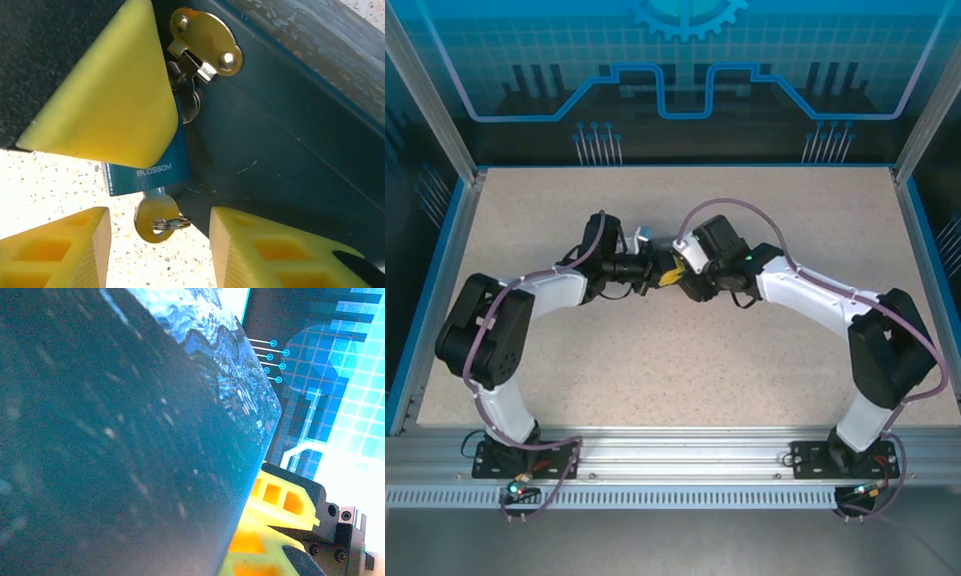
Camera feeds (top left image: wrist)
Q1. Q: lateral offset of the brass-coloured hasp seen at (207, 43) from the end effector's fingertips.
A1. 11mm to the right.

Q2. can u tell if the dark blue box seen at (273, 147) is left or right of gripper
Options: left | right
A2. right

Q3. Need to align with the padlock seen at (149, 173): what's my horizontal and vertical correction?
Options: 3mm to the left, 24mm down | 3mm to the left, 24mm up
A3. 3mm to the left, 24mm up

Q4. Which way, up or down in its own camera frame, should the end effector shift to point directly at the brass-coloured hasp seen at (207, 43)?
Options: down | up
A4. up

